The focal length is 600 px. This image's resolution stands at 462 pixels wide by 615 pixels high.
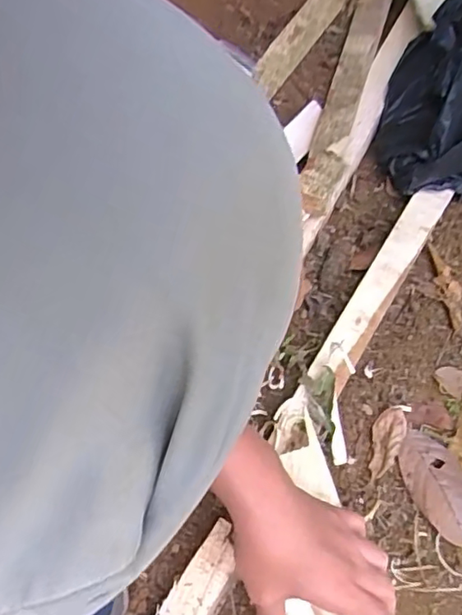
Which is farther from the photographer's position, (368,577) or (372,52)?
(372,52)

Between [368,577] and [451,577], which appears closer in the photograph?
[368,577]

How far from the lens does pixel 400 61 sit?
725mm

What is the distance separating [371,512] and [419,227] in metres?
0.305

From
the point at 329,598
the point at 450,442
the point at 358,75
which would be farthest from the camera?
the point at 358,75

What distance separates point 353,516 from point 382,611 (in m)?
0.071

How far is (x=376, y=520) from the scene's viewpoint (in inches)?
20.89

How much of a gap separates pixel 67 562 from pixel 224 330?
0.192ft

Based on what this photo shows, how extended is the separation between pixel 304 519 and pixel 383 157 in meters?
0.443

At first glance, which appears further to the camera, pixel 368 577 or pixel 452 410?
pixel 452 410

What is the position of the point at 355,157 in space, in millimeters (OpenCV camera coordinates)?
(141, -168, 687)

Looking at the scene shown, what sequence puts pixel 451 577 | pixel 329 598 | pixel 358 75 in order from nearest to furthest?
pixel 329 598, pixel 451 577, pixel 358 75

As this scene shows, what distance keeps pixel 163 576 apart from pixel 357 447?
21.7 cm

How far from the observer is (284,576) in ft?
1.284

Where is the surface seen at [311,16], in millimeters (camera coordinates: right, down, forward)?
(101, -361, 775)

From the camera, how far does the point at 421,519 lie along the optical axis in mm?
532

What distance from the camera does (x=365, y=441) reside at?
0.569m

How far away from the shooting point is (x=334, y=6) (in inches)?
31.10

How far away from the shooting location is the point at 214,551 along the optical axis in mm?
473

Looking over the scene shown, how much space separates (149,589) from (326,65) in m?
0.633

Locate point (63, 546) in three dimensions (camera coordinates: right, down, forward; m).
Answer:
(-0.035, 0.050, 0.120)

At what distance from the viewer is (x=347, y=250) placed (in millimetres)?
660

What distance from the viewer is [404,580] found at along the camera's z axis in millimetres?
506
